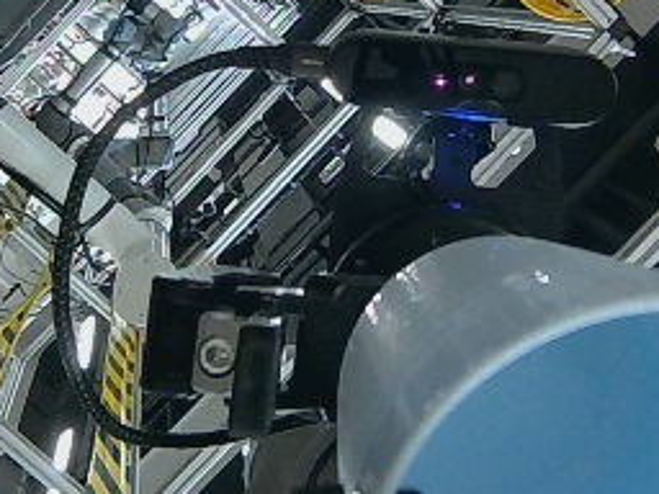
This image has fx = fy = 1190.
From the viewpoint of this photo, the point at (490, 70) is 35.3 centimeters away.
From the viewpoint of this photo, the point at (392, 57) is 35.6 centimeters away.
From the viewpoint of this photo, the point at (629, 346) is 21.1 centimeters away.
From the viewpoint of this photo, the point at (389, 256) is 33.0 centimeters away.
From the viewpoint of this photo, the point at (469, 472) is 22.3 centimeters away.
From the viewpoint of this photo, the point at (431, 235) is 33.1 centimeters away.
